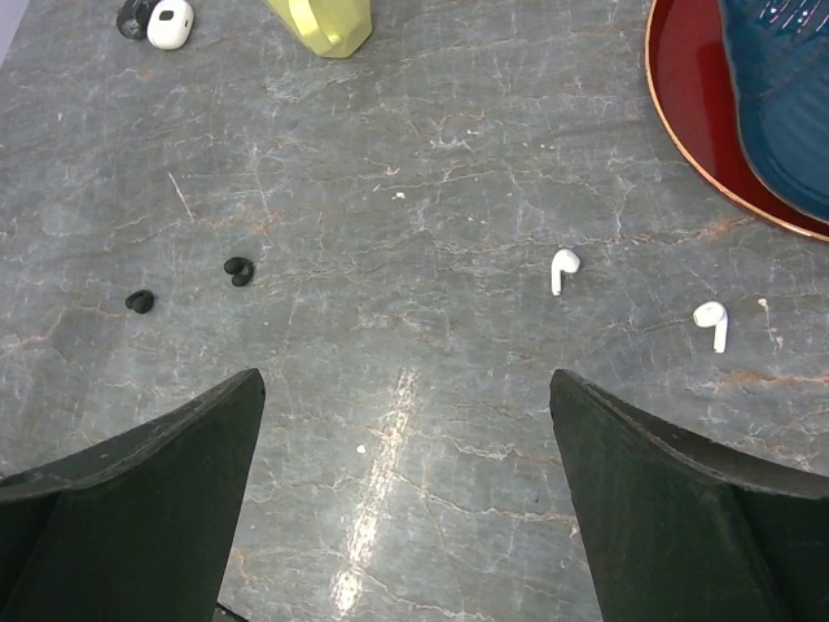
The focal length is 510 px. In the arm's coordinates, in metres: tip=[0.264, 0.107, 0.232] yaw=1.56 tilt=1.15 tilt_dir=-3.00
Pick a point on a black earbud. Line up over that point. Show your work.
Black earbud: pixel (237, 266)
Where the gripper would land: (510, 419)
Offset right in the picture ≈ -0.225 m
Offset up in the picture ≈ 0.136 m
Picture right, in the arm's axes = (cos(yaw), sin(yaw)) = (cos(1.56), sin(1.56)) = (0.011, 1.000)
Picture up, in the arm's axes = (-sin(yaw), cos(yaw)) = (-1.000, 0.011)
Move = offset right × picture right + offset up × picture up = -0.225 × (0.011, 1.000) + 0.136 × (-1.000, 0.011) = (-0.138, -0.224) m
Target = tip + move = (0.264, 0.107) + (-0.138, -0.224) = (0.126, -0.117) m
Distance to move = √((-0.138)² + (-0.224)²) = 0.263 m
Already lined up (within 0.02 m)? 0.263 ≥ 0.02, so no
